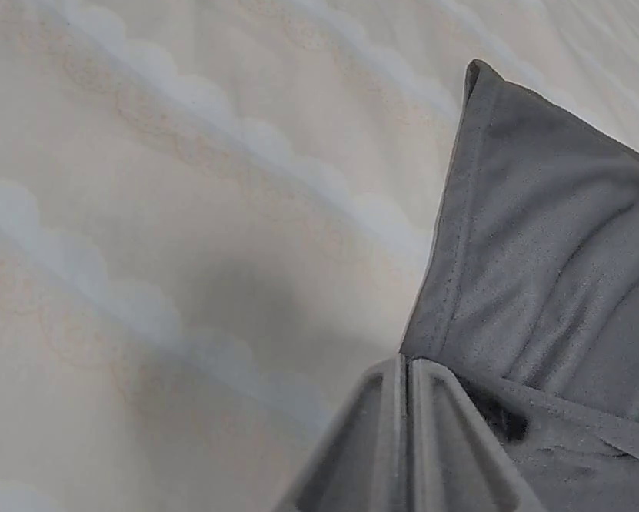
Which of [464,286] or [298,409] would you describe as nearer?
[298,409]

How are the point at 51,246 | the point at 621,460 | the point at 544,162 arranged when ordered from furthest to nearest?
1. the point at 544,162
2. the point at 621,460
3. the point at 51,246

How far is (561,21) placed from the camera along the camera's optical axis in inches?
9.72

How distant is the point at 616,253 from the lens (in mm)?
194

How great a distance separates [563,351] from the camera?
0.166m

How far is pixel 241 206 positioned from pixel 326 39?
9.3 cm

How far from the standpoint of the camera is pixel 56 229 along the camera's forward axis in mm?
128

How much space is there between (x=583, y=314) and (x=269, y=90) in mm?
185

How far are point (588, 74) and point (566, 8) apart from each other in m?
0.080

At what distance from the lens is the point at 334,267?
154 millimetres

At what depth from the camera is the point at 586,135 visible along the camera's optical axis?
209mm

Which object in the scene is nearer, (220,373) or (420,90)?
(220,373)

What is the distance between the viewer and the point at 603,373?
0.172m

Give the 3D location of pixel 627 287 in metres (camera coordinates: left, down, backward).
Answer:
(-0.173, 0.027, -0.189)

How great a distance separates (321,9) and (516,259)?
0.513 feet

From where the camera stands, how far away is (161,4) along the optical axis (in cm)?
15.3

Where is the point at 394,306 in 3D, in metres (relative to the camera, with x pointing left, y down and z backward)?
(-0.028, 0.020, -0.157)

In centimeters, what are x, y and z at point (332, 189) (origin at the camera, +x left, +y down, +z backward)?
(-0.5, -2.6, -16.0)

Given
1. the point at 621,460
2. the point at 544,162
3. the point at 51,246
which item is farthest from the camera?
the point at 544,162

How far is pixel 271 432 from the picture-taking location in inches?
5.35

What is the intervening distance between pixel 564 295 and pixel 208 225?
16.4cm

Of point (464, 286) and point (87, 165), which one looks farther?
point (464, 286)

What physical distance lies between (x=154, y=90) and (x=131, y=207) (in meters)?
0.048
